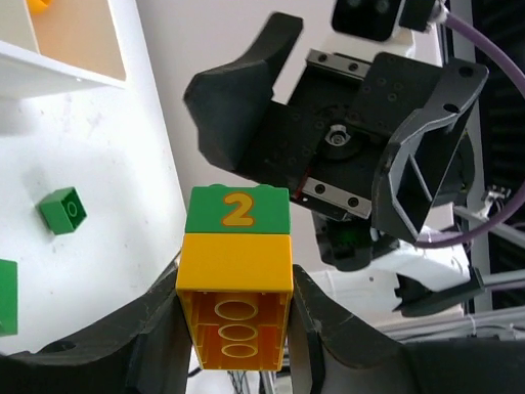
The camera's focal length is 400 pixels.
Give an estimate of the overall length of the small green brick near (209, 216).
[A] 3.1 centimeters
[B] 0.8 centimeters
[C] 0.4 centimeters
[D] 1.5 centimeters
A

Measure the straight-line distance from the yellow brick near (233, 283) to the small green brick near (209, 216).
[A] 23.8 centimeters
[B] 11.3 centimeters
[C] 5.4 centimeters
[D] 2.5 centimeters
D

